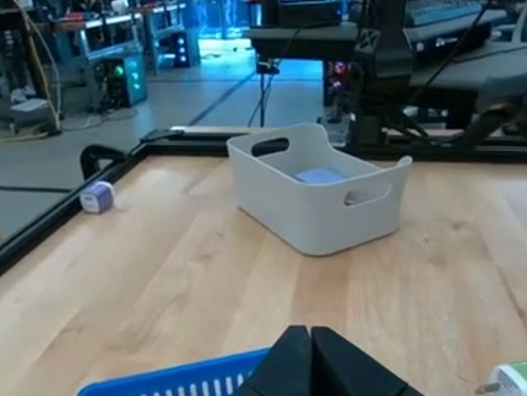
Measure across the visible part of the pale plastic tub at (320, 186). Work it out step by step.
Physical size ≈ 19.7 cm
Edges: (233, 173), (400, 207)
Size in pixels = √((400 - 233)² + (207 - 173)²) = 170 px
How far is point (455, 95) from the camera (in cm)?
91.4
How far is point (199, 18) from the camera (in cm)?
543.9
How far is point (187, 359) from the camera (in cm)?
36.3
